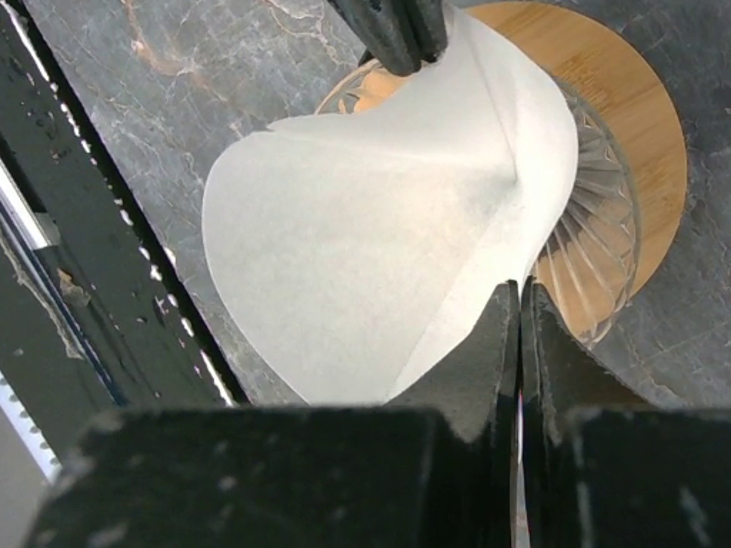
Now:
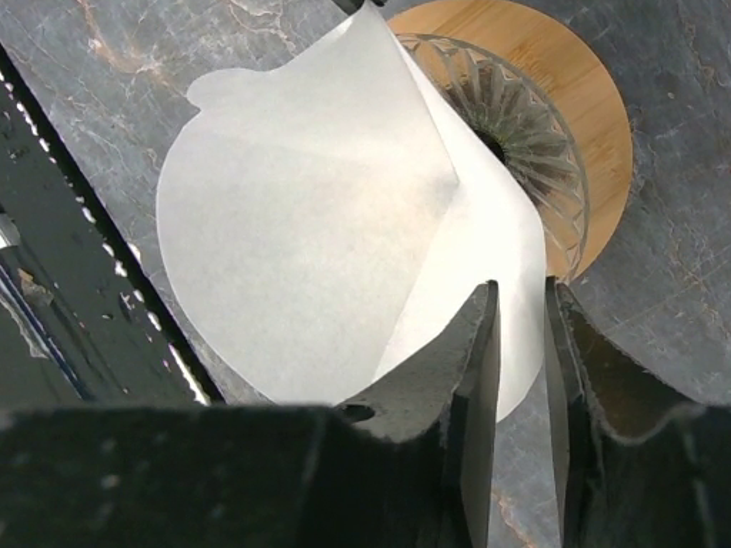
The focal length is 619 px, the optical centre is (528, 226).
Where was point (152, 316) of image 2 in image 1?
[185, 321]
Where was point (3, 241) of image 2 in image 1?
[44, 241]
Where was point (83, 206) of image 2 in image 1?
[121, 208]
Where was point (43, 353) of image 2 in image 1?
[79, 353]
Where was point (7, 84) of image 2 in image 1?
[52, 85]
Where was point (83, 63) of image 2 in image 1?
[125, 64]
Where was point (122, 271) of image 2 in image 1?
[157, 275]
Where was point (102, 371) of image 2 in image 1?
[134, 375]
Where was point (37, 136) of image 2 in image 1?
[79, 137]
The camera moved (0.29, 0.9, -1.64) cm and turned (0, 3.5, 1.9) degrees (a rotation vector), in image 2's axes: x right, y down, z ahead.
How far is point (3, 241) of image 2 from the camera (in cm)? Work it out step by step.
Same point in image 1: (44, 241)
Lens distortion: small
With the camera's turn undone = (44, 241) rotated by (0, -3.5, -1.9) degrees = (-19, 259)
Parallax in x = -19 - 3 = -22 px
Pixels from centre = -19 - 528 = -547 px
Depth = (focal length * move right - pixels from centre * move ahead) / parallax = (619 * 0.29 - (-547) * (-1.64)) / (-22) = (179.51 - 897.08) / (-22) = -717.57 / (-22) = 32.6 cm
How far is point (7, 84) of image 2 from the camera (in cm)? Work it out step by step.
Same point in image 1: (52, 85)
Lens distortion: small
With the camera's turn undone = (52, 85) rotated by (0, -3.5, -1.9) degrees = (-16, 95)
Parallax in x = -16 - 7 = -23 px
Pixels from centre = -16 - 528 = -544 px
Depth = (focal length * move right - pixels from centre * move ahead) / parallax = (619 * 0.29 - (-544) * (-1.64)) / (-23) = (179.51 - 892.16) / (-23) = -712.65 / (-23) = 31.0 cm
